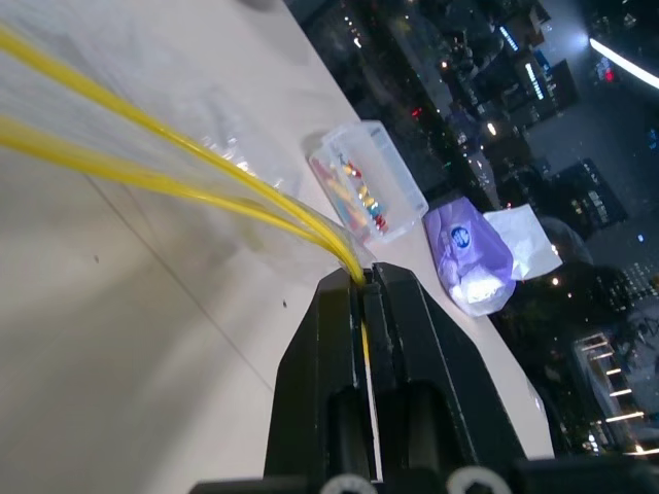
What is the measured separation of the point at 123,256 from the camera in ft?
0.50

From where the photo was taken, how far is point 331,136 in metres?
0.37

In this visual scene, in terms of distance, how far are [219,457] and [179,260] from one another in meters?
0.08

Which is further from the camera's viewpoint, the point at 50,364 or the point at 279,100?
the point at 279,100

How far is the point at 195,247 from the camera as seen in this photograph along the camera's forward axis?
18.5cm

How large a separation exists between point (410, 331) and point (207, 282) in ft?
0.43

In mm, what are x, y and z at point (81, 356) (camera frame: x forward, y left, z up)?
(124, 76, -35)

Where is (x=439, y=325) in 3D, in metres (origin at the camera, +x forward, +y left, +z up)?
(0.071, -0.020, -0.014)

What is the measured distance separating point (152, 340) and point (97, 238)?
0.139 feet

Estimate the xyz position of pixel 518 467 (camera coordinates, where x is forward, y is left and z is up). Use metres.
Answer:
(0.051, -0.024, -0.028)

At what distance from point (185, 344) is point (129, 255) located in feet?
0.13

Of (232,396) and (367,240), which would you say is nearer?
(232,396)

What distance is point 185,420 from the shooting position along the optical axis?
14.3cm

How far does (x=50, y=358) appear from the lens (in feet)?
0.38

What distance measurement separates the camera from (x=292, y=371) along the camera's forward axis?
6.7 centimetres

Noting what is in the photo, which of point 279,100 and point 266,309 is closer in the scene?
point 266,309

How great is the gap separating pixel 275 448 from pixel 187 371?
0.342 feet

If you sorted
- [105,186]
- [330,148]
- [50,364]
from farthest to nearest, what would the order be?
[330,148] > [105,186] > [50,364]

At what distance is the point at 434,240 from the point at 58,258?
464mm

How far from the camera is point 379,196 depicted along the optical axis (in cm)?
42.1

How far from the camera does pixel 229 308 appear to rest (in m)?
0.19

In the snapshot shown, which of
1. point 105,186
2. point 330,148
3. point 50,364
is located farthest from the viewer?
point 330,148

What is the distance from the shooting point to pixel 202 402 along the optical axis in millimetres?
152
